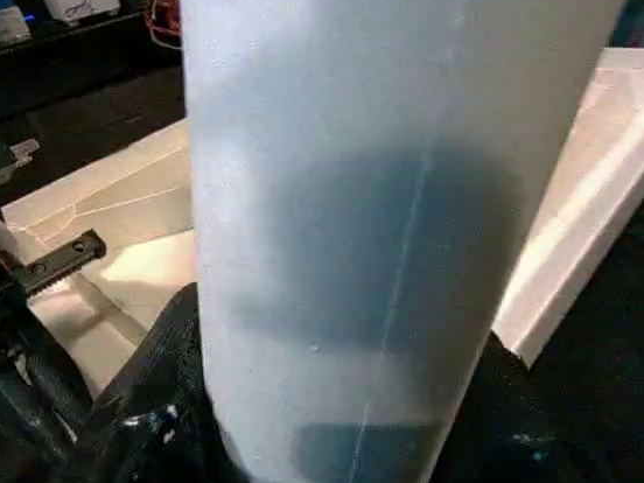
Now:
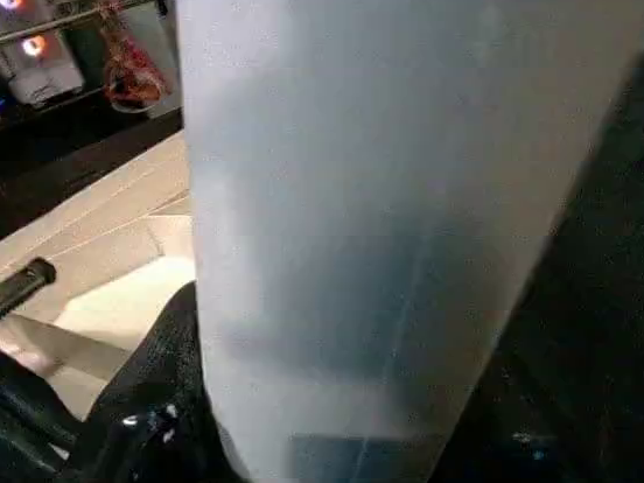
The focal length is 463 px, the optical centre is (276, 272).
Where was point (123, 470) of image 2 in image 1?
on the gripper
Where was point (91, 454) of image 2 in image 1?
on the gripper
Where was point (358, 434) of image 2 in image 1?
moved
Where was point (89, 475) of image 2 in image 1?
on the gripper
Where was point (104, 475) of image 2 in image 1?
on the gripper
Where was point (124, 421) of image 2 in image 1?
on the gripper
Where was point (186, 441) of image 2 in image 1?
on the gripper
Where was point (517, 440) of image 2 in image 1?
on the gripper
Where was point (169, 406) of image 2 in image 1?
on the gripper
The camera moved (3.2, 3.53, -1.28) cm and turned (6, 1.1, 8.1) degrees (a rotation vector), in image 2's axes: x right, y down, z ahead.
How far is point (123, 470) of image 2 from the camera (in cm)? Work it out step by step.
Same point in image 1: it moves with the camera, so can't triangulate
Depth by eye ≈ 5.9 cm
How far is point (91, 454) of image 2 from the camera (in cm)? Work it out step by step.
Same point in image 1: it moves with the camera, so can't triangulate
Depth by eye ≈ 6.0 cm
